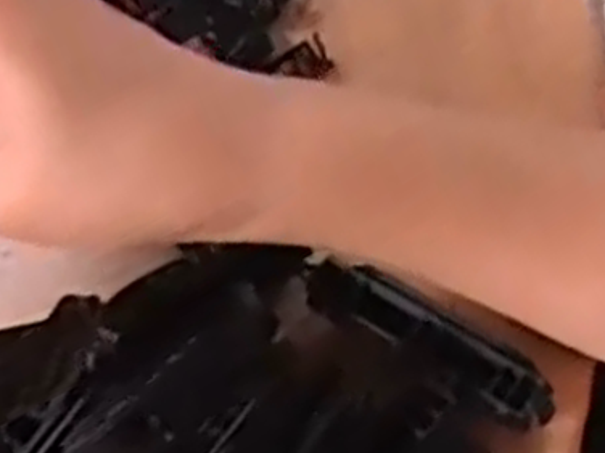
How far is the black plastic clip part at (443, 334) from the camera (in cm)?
33.0
